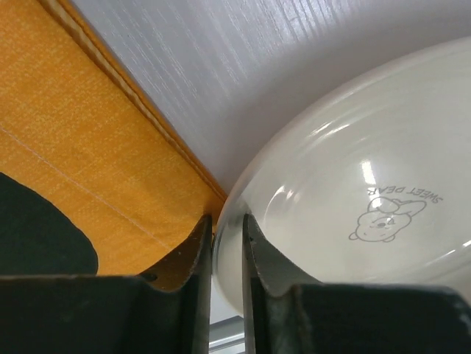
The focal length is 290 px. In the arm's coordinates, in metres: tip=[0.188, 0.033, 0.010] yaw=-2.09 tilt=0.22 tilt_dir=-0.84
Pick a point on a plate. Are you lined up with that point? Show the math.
Plate: pixel (357, 191)
Going straight down, the gripper lands at: (228, 218)
Offset right in the image: about 0.064 m
Offset up in the image: about 0.015 m
Image right, in the arm's axes = (cos(yaw), sin(yaw)) = (cos(-2.09), sin(-2.09)) = (-0.496, -0.868)
Image up, in the arm's axes = (-sin(yaw), cos(yaw)) = (0.868, -0.496)
Move = offset right * image right + offset up * image up = 0.064 * (-0.496, -0.868) + 0.015 * (0.868, -0.496) = (-0.019, -0.063) m
New position = tip + move = (0.188, 0.033) + (-0.019, -0.063) = (0.169, -0.030) m
Length of the move = sqrt((-0.019)^2 + (-0.063)^2) = 0.066 m
Lined up (within 0.02 m)? 0.066 >= 0.02, so no
